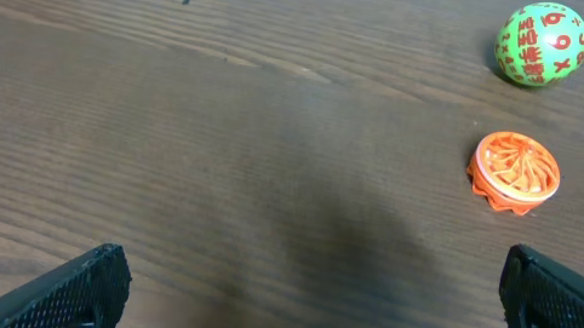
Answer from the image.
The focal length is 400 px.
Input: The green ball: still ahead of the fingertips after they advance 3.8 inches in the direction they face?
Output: Yep
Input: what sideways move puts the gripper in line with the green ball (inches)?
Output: Right: 6.8 inches
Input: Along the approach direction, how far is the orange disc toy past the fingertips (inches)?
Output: 5.3 inches
